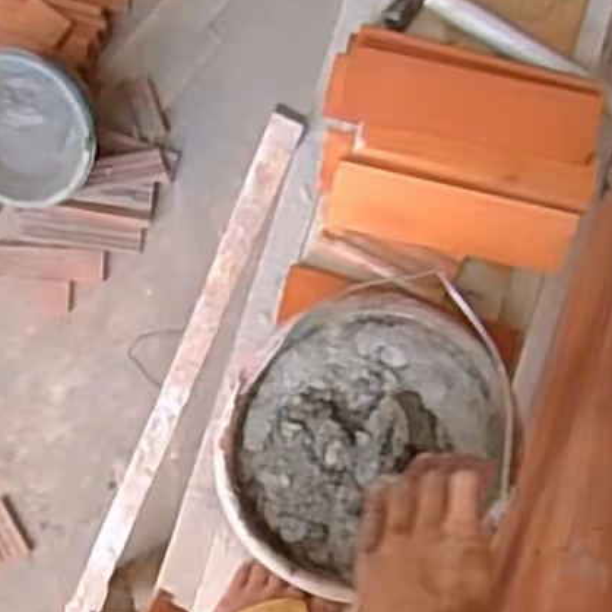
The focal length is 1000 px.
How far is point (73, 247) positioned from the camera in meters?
1.97

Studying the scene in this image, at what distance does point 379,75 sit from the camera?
0.93 m

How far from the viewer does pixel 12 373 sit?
75.53 inches

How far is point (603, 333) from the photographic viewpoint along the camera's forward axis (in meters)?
1.60

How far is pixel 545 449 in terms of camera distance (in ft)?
5.52

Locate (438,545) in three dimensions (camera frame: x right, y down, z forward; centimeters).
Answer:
(7.4, 13.3, 54.4)

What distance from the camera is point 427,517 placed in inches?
22.28

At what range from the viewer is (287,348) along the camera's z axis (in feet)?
2.70

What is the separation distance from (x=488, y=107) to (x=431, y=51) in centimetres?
7.2

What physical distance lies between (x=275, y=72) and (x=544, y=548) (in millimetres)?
1152

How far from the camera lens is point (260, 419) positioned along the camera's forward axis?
2.686 ft

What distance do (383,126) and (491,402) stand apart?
28.6 centimetres

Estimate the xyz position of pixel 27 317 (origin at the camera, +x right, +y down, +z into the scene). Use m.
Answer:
(-0.529, 0.025, 1.937)

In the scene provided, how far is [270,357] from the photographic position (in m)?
0.82

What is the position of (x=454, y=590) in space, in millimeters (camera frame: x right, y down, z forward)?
(79, 151, 520)
